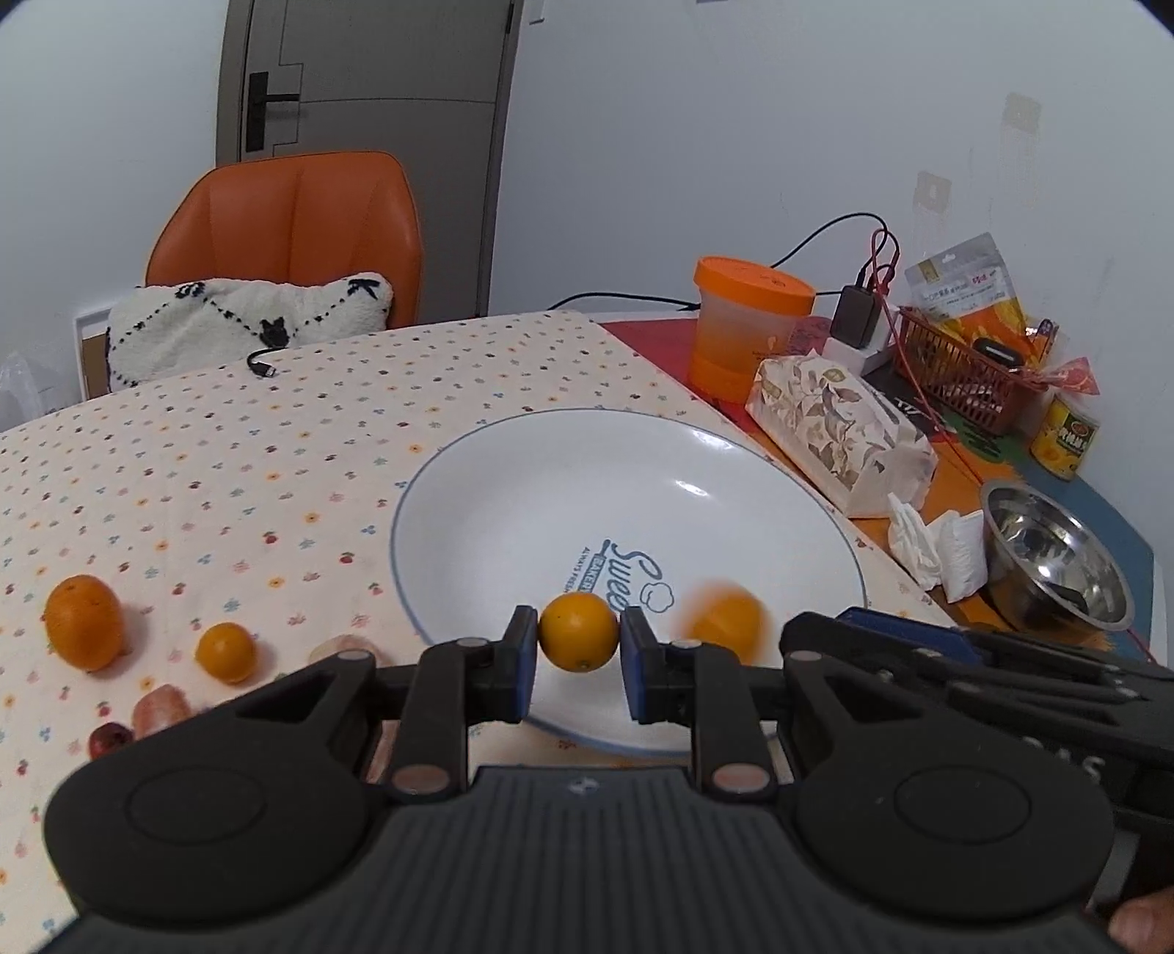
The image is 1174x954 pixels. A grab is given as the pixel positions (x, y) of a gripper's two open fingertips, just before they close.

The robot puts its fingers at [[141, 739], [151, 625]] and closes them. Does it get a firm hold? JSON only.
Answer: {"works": false, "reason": "misses"}

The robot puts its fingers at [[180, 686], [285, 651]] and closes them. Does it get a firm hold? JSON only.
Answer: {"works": true}

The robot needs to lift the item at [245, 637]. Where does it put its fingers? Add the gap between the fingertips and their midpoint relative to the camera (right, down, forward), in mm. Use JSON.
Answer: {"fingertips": [[197, 695], [260, 629]], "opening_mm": 42, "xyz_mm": [-142, 69, 178]}

